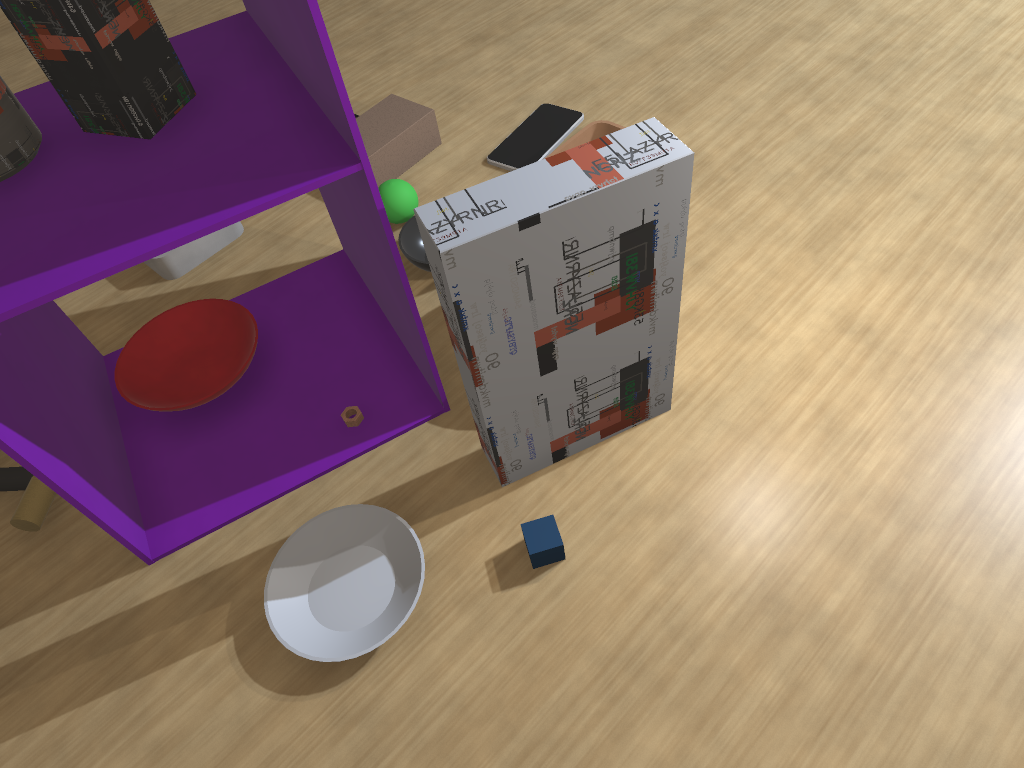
The additional distance from the camera to the plate seen at (344,583), beyond the box seen at (565,293), is 11.5 cm.
The camera sees the spot at (563,531) at a depth of 65.1 cm.
The depth offset of the ball seen at (398,200) relative to the spot at (38,393) is 28.7 cm.
Taking depth into account, the box seen at (565,293) and the plate seen at (344,583) are 33.1 cm apart.
Along the camera's viewing axis, the nut seen at (351,412) is 75.2 cm out.
The ball seen at (398,200) and the nut seen at (351,412) sit about 30.5 cm from each other.
Checking the spot at (76,630) against the spot at (20,118), the one with less depth is the spot at (20,118).
